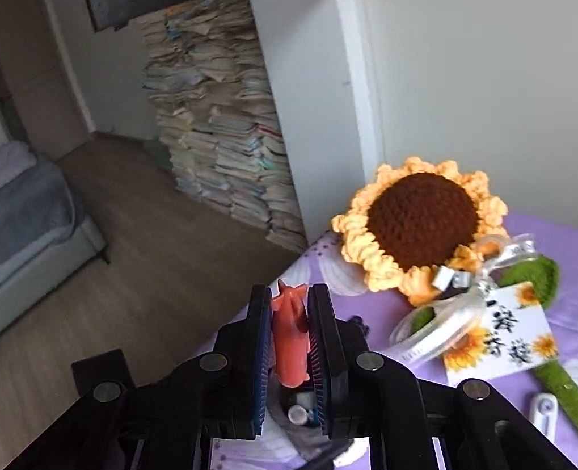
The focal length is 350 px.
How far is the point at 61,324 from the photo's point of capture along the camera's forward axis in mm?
1136

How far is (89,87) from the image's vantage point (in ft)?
9.061

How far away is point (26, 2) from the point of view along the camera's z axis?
84.82 inches

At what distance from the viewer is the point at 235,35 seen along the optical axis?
83.2 centimetres

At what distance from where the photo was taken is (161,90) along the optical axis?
129.2cm

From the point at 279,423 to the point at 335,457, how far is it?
0.041 m

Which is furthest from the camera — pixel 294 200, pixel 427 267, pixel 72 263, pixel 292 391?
pixel 72 263

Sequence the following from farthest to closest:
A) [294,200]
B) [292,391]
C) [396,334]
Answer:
[294,200] → [396,334] → [292,391]

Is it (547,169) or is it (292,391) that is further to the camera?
(547,169)

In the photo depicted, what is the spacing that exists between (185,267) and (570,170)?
1.239 meters

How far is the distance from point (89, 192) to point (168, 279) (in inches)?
50.38

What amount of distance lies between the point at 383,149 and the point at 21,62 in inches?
143.41

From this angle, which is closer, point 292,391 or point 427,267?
point 292,391

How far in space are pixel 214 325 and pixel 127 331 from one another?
12.72 inches

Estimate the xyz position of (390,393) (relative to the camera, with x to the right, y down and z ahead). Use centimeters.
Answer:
(2.0, 3.2, 6.4)

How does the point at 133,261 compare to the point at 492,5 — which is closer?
the point at 492,5

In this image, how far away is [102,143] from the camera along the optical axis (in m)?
2.890

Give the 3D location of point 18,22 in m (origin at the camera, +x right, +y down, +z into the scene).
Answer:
(-2.715, -2.022, 2.193)

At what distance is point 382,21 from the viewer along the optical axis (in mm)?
557

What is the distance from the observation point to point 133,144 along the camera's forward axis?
2591 millimetres

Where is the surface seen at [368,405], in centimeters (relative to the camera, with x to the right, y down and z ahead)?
(1.7, 3.7, 6.7)

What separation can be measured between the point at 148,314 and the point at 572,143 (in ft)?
4.166

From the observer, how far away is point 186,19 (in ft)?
3.122
